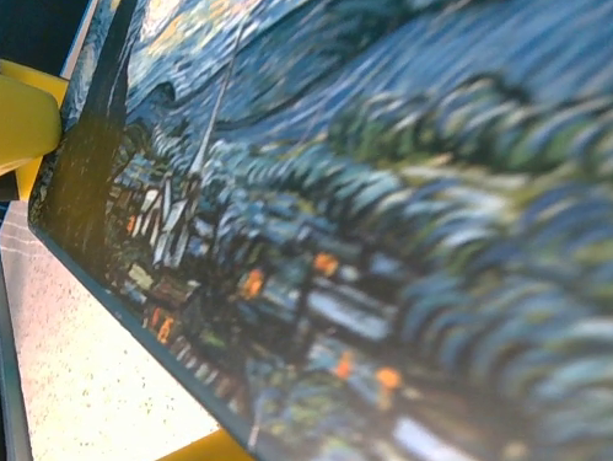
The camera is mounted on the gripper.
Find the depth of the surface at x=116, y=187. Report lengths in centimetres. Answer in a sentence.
In camera coordinates, the surface at x=116, y=187 has a depth of 8.5 centimetres.
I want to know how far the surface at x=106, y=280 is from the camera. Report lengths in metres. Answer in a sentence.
From the lens, the surface at x=106, y=280 is about 0.076 metres away.
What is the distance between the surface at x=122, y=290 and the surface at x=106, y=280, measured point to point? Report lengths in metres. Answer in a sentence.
The surface at x=106, y=280 lies at a distance from the surface at x=122, y=290 of about 0.007 metres.
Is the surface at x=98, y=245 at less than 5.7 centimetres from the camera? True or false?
False.
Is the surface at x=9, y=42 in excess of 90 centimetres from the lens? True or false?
False.
